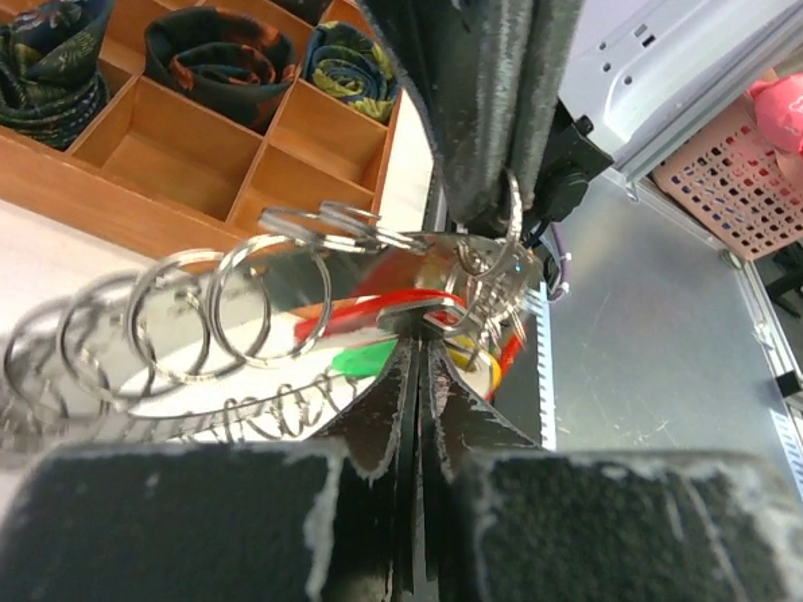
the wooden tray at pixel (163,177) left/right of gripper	left
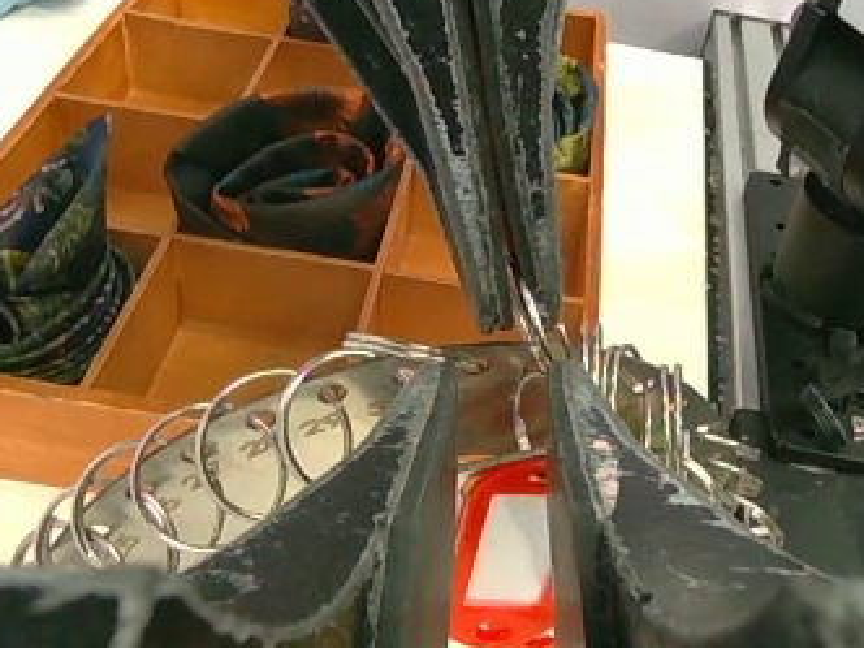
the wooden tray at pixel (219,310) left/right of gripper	left
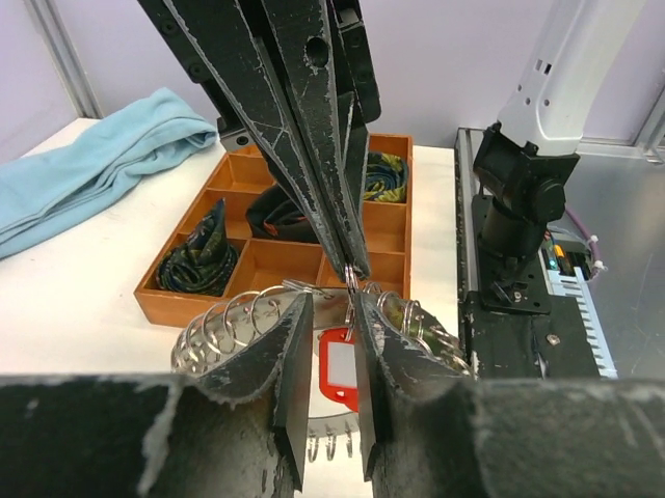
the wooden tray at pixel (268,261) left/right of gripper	left
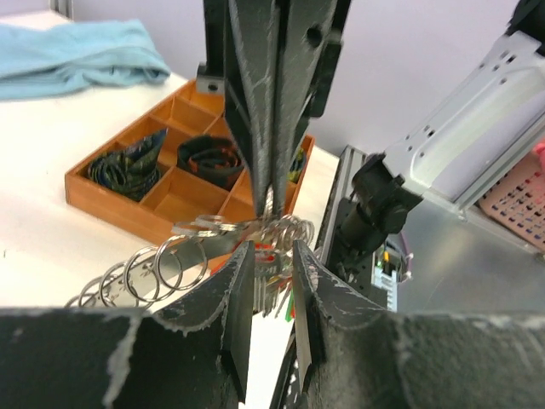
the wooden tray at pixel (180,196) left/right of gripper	left
